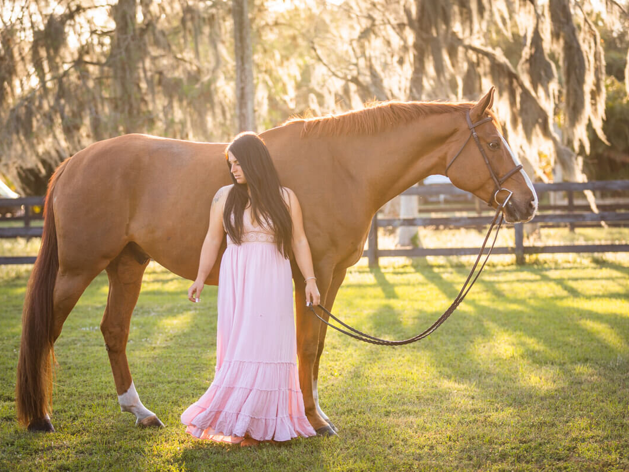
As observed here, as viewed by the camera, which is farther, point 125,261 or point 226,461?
point 125,261

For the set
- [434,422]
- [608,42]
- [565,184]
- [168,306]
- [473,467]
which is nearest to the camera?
[473,467]

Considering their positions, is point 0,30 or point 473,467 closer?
point 473,467

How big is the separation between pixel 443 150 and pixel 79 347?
161 inches

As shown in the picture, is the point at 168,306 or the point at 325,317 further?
the point at 168,306

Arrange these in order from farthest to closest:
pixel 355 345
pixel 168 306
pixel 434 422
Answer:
pixel 168 306 → pixel 355 345 → pixel 434 422

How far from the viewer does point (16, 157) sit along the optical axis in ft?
33.6

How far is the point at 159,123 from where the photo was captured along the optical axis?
36.7 ft

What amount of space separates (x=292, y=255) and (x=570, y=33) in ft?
26.0

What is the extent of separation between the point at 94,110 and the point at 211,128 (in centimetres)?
232

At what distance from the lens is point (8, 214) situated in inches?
1002

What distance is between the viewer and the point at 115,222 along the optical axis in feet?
11.9

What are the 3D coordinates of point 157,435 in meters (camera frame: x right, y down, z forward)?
(-0.97, 1.24, 3.40)

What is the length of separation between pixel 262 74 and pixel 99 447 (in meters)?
11.5

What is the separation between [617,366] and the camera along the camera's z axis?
4.48 m

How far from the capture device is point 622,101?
19.9 metres

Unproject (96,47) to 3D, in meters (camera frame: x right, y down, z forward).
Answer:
(-4.28, -3.69, 10.73)

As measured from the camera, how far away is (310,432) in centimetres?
321

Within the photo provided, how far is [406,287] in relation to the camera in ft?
27.2

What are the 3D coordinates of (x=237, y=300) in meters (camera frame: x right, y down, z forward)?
(-0.44, 0.37, 3.18)

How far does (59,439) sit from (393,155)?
2.71 metres

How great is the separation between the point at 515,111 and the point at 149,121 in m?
6.94

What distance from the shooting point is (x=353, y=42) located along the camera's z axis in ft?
38.9
